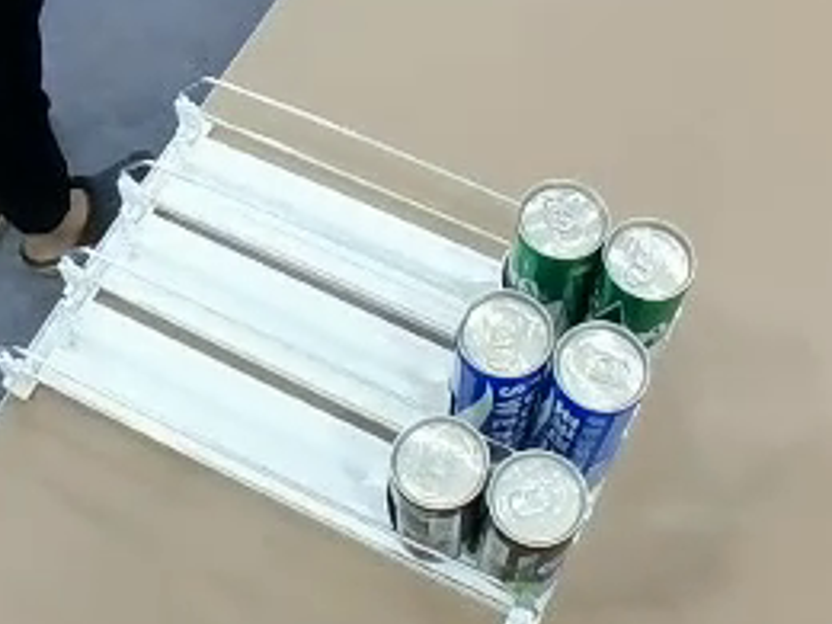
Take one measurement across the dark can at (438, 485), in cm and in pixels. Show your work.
True size ≈ 4.6 cm
Endpoints: (392, 480), (481, 490)
Apparent size = √((481 - 392)² + (490 - 480)²) = 90 px
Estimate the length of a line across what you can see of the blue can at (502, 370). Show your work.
True size ≈ 4.7 cm
Endpoints: (456, 364), (544, 376)
Apparent size = √((544 - 456)² + (376 - 364)²) = 89 px
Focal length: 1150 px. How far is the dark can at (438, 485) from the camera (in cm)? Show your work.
Depth = focal length · true size / apparent size = 1150 · 4.6 / 90 = 58.8 cm
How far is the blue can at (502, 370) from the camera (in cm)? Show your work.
Depth = focal length · true size / apparent size = 1150 · 4.7 / 89 = 60.7 cm
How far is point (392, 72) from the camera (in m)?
0.839
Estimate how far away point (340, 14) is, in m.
0.865
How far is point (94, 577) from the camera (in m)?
0.703
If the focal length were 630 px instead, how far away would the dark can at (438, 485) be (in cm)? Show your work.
Depth = focal length · true size / apparent size = 630 · 4.6 / 90 = 32.2 cm
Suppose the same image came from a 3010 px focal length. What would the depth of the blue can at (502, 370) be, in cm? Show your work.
Depth = focal length · true size / apparent size = 3010 · 4.7 / 89 = 159.0 cm
